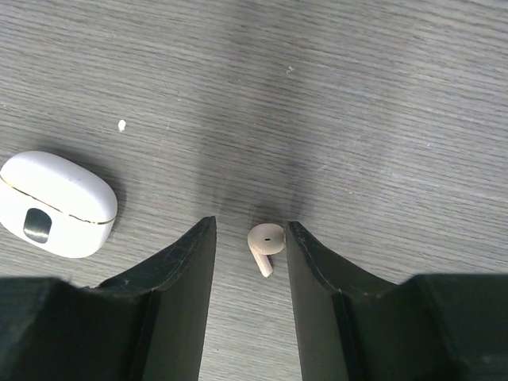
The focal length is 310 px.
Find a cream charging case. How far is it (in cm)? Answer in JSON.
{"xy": [57, 205], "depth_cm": 13.6}
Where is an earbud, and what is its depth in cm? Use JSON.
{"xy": [265, 238], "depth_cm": 15.5}
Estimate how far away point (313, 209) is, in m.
0.15
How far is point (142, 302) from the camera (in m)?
0.06
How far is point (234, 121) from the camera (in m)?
0.14
